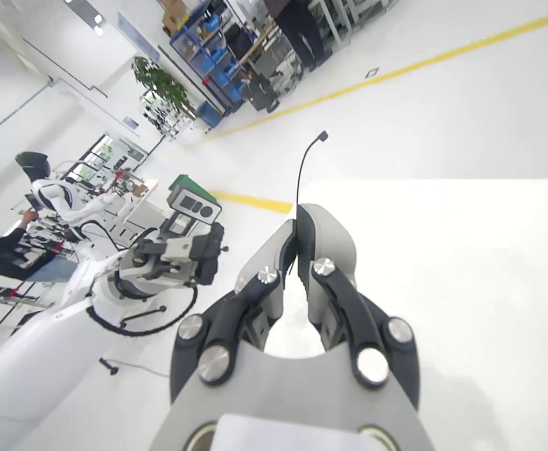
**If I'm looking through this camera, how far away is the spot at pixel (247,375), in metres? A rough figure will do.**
It's roughly 0.06 m from the lens.

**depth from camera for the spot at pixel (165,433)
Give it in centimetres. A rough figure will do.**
Approximately 5 cm.

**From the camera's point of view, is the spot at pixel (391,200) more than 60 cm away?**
No

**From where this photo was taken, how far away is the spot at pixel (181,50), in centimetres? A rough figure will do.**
Looks like 392 cm.

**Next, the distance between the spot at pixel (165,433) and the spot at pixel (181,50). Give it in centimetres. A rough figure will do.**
I'd say 535 cm.

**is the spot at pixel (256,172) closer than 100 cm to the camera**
No

